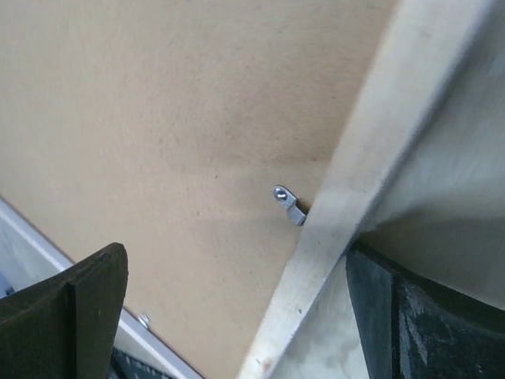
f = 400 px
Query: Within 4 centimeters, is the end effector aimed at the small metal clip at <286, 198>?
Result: yes
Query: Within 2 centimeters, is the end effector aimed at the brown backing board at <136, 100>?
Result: no
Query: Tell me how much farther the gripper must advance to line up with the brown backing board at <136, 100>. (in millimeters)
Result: 70 millimeters
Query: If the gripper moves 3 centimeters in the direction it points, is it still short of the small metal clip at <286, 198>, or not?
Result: no
